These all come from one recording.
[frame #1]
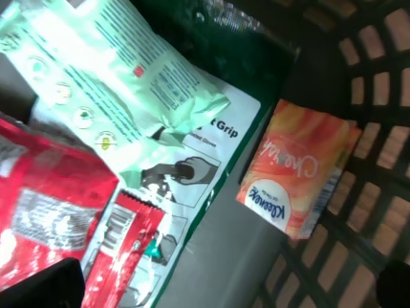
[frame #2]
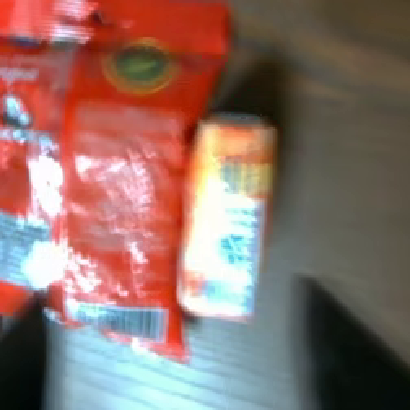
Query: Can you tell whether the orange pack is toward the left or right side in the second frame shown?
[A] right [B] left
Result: [B]
